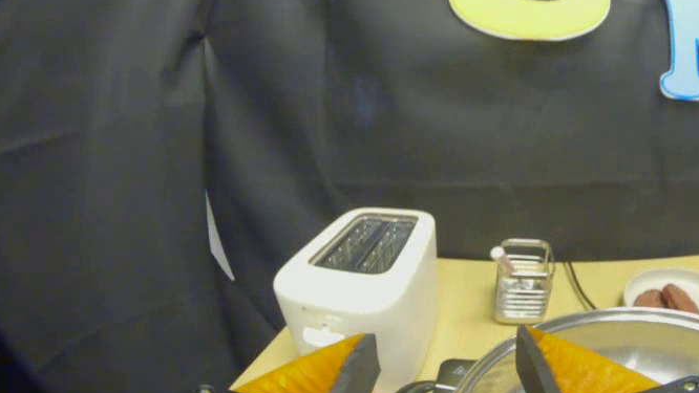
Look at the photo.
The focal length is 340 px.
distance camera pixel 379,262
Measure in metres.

The depth of pixel 379,262 is 0.331m.

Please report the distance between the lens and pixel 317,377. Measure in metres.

The camera is separated from pixel 317,377 by 0.114m.

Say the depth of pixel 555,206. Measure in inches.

The z-distance from the camera to pixel 555,206 is 20.6in.

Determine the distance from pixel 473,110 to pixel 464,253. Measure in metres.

The straight-line distance between pixel 473,110 and pixel 464,253 is 0.310m.

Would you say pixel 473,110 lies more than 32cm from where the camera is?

Yes

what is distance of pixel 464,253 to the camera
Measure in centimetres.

Pixel 464,253 lies at roughly 61.5cm from the camera.

